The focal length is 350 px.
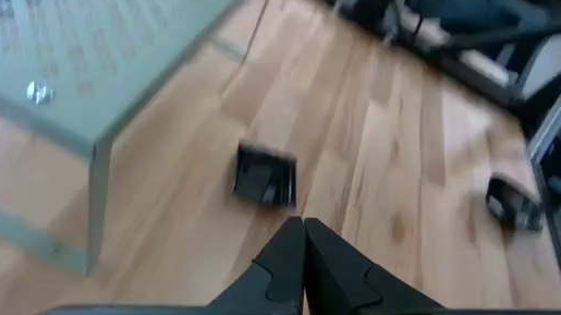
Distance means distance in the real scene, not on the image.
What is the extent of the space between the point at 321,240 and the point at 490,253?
0.42 m

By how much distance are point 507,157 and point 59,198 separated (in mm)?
626

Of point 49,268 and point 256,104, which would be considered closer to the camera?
point 49,268

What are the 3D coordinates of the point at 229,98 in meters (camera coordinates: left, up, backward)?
(0.057, 0.065, -0.396)

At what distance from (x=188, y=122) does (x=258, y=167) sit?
83 millimetres

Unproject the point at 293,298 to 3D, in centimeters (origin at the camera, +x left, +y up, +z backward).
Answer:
(-0.2, -2.4, -5.9)

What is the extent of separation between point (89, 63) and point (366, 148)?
0.35 metres

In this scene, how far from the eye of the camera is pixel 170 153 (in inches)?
12.65

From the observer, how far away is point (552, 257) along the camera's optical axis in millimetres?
467

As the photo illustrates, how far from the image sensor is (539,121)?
65.5 centimetres

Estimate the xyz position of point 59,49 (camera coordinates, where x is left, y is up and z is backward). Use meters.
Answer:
(0.094, 0.046, -0.150)

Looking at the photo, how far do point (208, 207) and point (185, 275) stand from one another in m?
0.06

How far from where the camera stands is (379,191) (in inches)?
15.99

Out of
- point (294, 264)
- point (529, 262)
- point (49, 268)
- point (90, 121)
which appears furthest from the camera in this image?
point (529, 262)

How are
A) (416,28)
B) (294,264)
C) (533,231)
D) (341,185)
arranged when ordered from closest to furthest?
(294,264) → (341,185) → (533,231) → (416,28)

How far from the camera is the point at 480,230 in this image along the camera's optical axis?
1.442 feet

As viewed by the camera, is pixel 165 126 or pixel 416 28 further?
pixel 416 28

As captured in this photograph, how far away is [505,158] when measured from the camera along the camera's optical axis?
575 millimetres

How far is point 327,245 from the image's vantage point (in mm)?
84

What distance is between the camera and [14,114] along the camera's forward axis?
0.424 ft

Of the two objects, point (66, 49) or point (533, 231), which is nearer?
point (66, 49)

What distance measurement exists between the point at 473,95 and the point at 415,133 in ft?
0.79

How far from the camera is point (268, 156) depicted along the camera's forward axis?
352 millimetres
